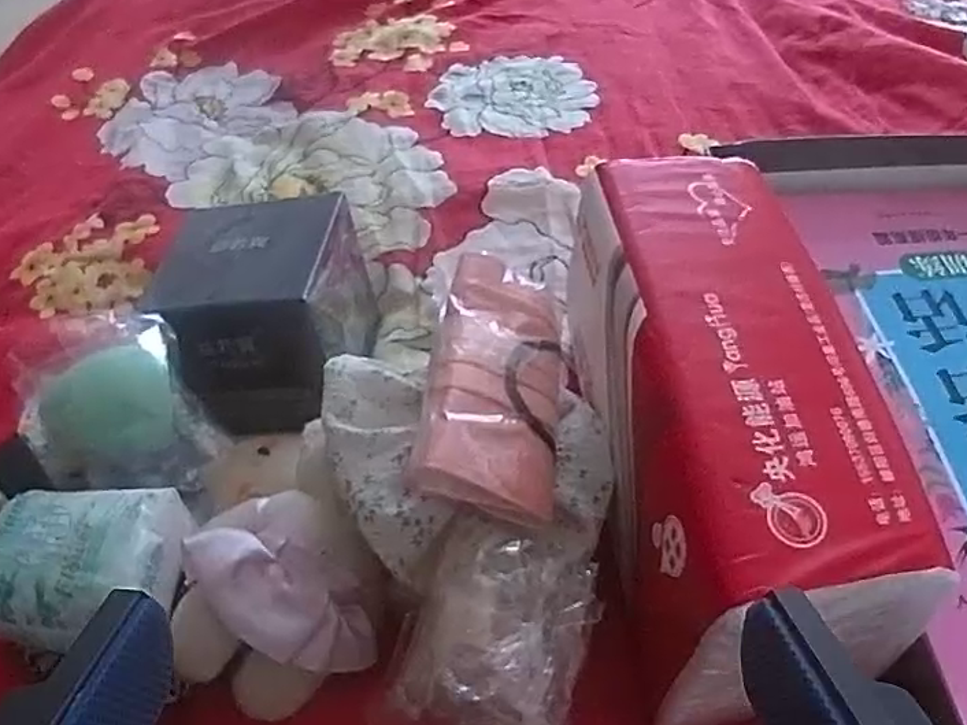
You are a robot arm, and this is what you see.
For a vector drawn from the plush toy @ (286, 599) to the green ball @ (111, 407) in image coordinates, does its horizontal component point left or right?
left
If a wiper moved rightward across the whole photo, which would it pass later, the green ball @ (111, 407) or the plush toy @ (286, 599)?
the plush toy
